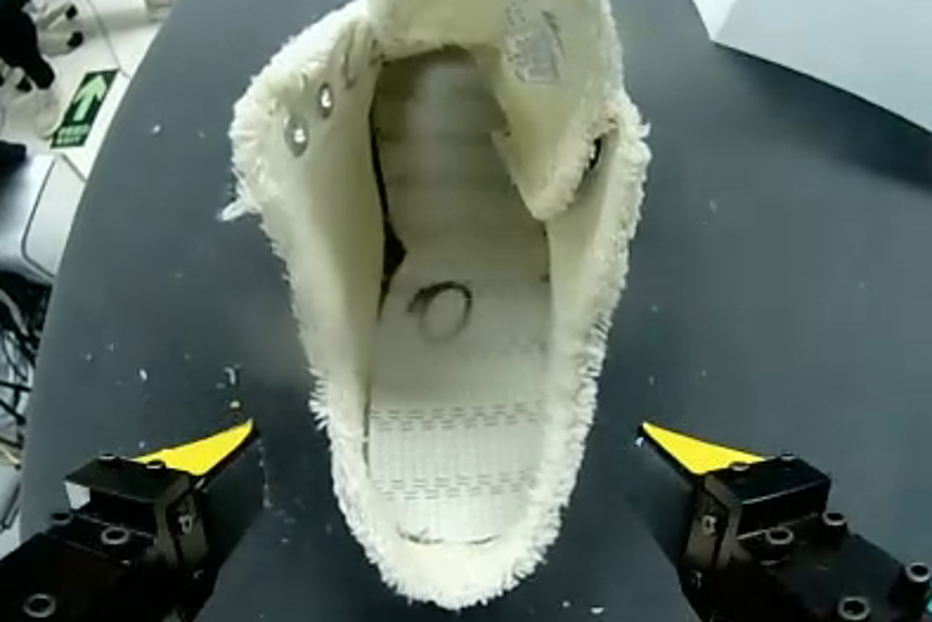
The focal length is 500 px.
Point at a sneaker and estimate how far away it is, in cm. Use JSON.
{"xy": [457, 348], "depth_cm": 17.7}
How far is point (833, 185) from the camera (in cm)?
24.5
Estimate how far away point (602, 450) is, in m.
0.176
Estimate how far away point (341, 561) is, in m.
0.152
